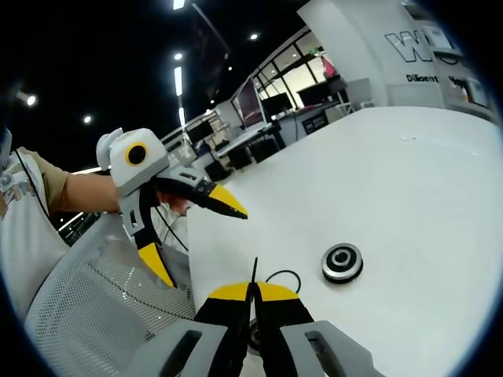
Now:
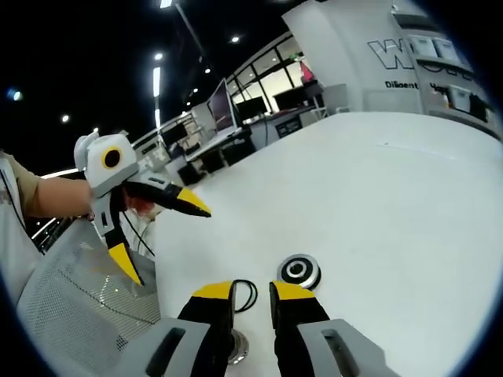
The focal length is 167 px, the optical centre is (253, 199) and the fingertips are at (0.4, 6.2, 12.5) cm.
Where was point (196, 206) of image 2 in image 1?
[231, 207]
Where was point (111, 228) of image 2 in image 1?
[141, 228]
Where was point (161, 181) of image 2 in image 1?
[192, 177]
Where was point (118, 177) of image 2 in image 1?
[146, 174]
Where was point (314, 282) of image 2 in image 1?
[356, 272]
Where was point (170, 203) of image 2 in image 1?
[203, 201]
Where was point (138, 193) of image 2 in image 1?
[169, 190]
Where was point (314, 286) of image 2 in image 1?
[355, 276]
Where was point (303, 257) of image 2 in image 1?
[348, 246]
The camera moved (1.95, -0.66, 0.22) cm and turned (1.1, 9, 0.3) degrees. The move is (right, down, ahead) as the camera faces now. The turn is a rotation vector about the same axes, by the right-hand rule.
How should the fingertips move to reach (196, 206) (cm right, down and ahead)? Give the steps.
In image 1: (231, 207)
Lens distortion: too large to triangulate
Depth by eye ≈ 19.0 cm
Right of the camera ≈ -6.7 cm
Down from the camera ≈ 0.9 cm
Offset = (right, down, depth) − fingertips = (-6.7, 0.9, 19.0) − (0.4, 6.2, 12.5) = (-7.1, -5.3, 6.5) cm
If I closed now, would that point be between the fingertips? no
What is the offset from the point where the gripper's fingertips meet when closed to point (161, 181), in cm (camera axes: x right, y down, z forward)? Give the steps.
In image 1: (192, 177)
Lens distortion: too large to triangulate
Depth by eye ≈ 19.8 cm
Right of the camera ≈ -12.3 cm
Down from the camera ≈ -2.3 cm
Offset = (right, down, depth) − fingertips = (-12.3, -2.3, 19.8) − (0.4, 6.2, 12.5) = (-12.7, -8.5, 7.3) cm
If I closed now, would that point be between the fingertips? no
